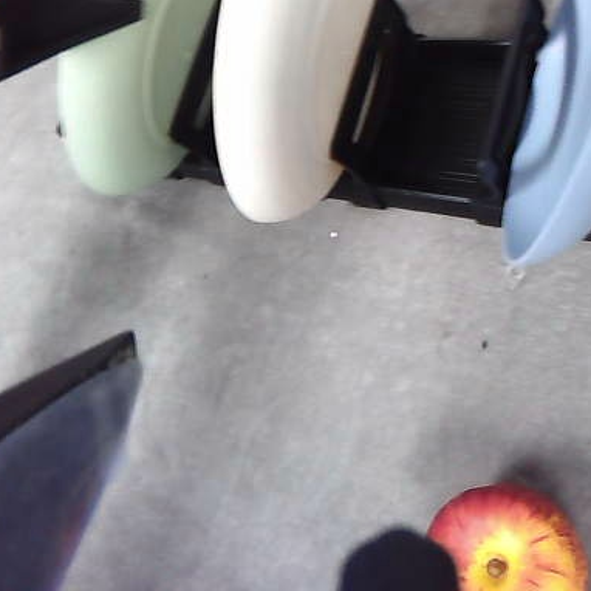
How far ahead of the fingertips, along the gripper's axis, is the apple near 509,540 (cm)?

Estimated 11.1 cm.

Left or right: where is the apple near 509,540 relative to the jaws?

Right for the apple near 509,540.

